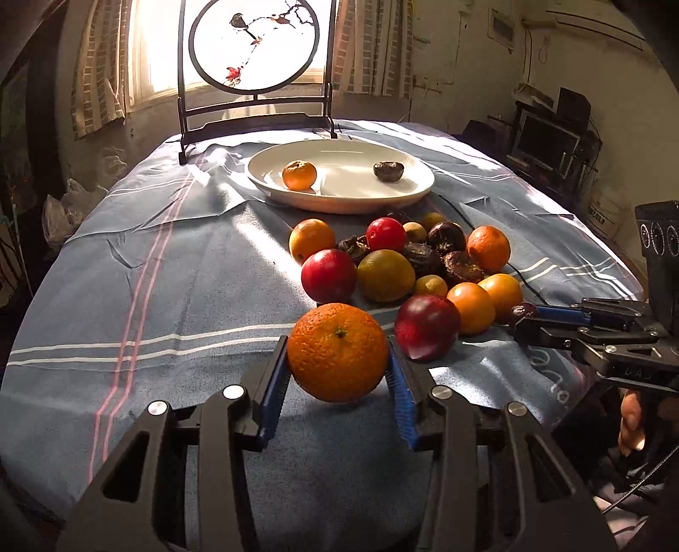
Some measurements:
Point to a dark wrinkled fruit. <389, 172>
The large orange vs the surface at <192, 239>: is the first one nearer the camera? yes
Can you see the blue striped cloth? yes
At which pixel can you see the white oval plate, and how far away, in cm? <340, 203>, 25 centimeters
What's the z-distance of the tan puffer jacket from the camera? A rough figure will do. I don't see any tan puffer jacket in this image.
